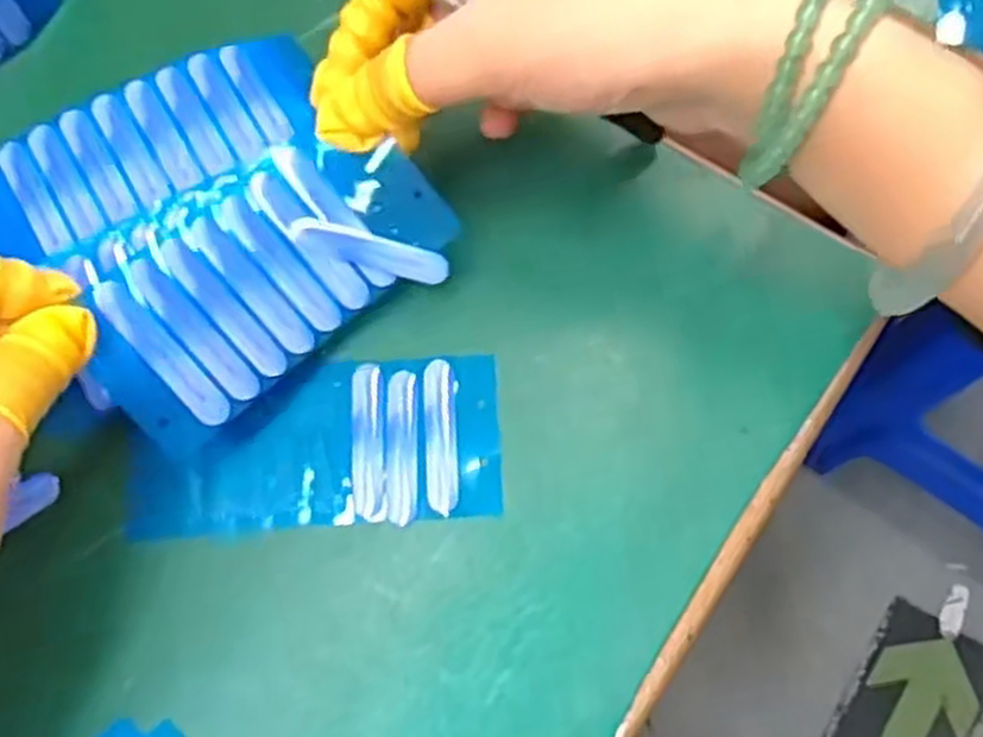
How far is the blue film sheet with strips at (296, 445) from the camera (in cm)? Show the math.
Edges: (137, 461), (501, 440)
Real span ≈ 12.0 cm
Apparent span = sqrt((501 - 137)^2 + (461 - 440)^2) = 365 px
Focal length ≈ 930 px
Distance = focal length * real span / apparent span = 930 * 12.0 / 365 = 30.6 cm
